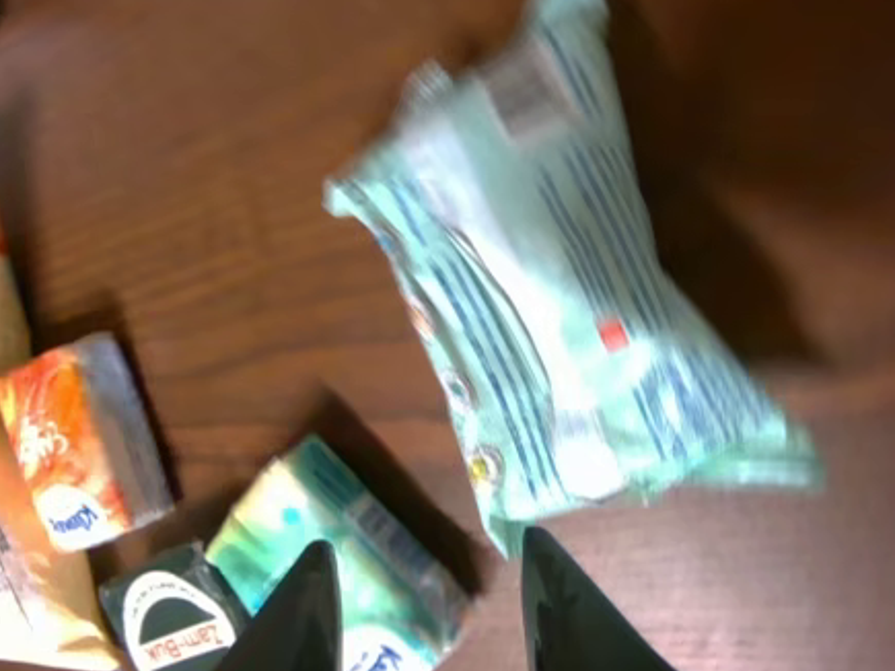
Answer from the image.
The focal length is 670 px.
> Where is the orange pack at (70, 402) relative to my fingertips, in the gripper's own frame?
12.2 cm left; 4.4 cm down; 13.4 cm forward
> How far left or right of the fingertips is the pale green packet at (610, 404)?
4.1 cm right
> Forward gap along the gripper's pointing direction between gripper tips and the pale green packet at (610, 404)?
~5.0 cm
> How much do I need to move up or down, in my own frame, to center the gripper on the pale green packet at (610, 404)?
0.3 cm up
